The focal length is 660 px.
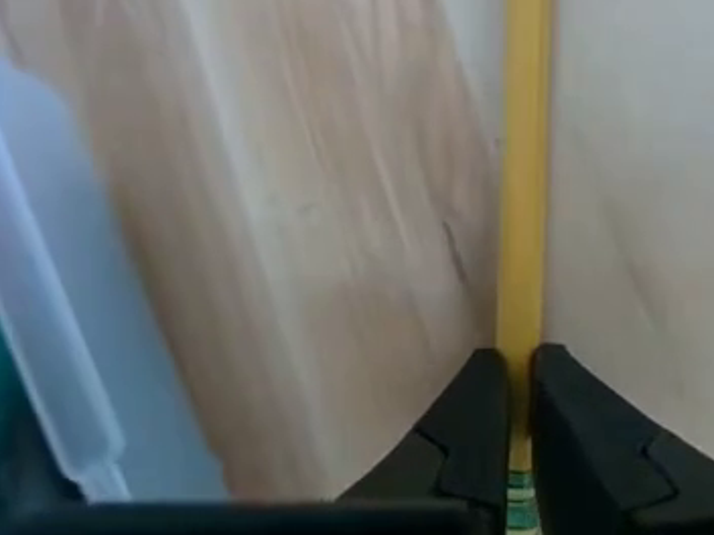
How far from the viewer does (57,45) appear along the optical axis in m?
0.124

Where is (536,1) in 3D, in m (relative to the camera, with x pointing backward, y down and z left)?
(-0.098, -0.041, -0.028)

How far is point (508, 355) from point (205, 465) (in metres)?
0.055

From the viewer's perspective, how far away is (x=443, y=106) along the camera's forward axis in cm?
10.5

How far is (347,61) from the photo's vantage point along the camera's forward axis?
109 mm

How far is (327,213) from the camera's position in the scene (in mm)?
112

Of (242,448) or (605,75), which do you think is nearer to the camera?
(605,75)

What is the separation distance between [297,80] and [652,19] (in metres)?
0.058

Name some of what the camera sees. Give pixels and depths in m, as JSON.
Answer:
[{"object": "yellow pencil", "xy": [522, 136], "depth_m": 0.100}]

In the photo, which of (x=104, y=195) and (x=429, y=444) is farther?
(x=104, y=195)

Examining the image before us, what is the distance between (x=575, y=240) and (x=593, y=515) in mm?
48

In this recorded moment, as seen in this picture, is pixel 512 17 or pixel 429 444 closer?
pixel 429 444

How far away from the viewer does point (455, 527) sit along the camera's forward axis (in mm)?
35

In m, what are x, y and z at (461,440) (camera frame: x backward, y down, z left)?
(-0.071, 0.019, -0.012)

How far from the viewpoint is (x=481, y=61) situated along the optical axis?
0.103 meters

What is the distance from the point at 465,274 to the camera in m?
0.106

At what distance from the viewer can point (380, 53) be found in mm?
108

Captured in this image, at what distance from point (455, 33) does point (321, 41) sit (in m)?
0.022
